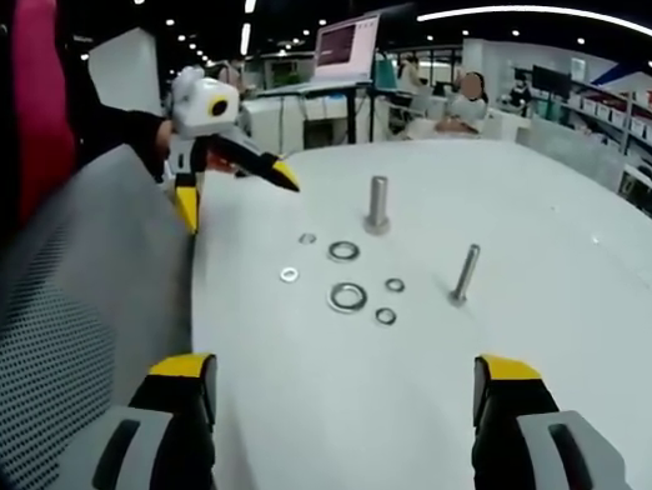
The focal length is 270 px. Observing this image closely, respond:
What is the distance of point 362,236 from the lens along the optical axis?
1.067 ft

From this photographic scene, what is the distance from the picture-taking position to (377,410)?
0.503ft

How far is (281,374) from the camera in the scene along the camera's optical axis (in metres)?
0.18

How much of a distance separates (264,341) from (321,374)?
56 millimetres

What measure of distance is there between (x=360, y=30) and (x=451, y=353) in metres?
0.92

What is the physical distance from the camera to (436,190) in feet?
1.43

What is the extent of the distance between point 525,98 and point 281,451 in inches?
197.16

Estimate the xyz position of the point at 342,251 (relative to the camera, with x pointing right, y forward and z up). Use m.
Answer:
(0.019, 0.303, -0.008)

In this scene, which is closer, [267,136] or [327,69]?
[327,69]

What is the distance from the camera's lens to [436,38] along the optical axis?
346.6 centimetres

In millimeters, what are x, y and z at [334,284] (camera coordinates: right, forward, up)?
(8, 260, -39)

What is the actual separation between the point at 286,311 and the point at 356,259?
0.10 metres

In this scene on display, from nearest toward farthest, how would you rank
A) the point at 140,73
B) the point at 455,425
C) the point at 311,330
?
the point at 455,425
the point at 311,330
the point at 140,73

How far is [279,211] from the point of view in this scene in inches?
15.31

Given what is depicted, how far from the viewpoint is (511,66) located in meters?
2.91

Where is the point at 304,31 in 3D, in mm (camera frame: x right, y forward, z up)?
(-446, 3780, 3990)

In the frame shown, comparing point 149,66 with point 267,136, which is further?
point 149,66

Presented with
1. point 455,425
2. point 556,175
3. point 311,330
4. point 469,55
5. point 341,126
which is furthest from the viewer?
point 469,55

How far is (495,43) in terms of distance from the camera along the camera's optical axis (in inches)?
114.74

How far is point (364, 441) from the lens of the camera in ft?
0.45

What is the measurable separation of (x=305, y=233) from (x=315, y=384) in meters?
0.20

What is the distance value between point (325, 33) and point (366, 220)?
37.16 inches

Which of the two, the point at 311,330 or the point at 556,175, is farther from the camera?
the point at 556,175
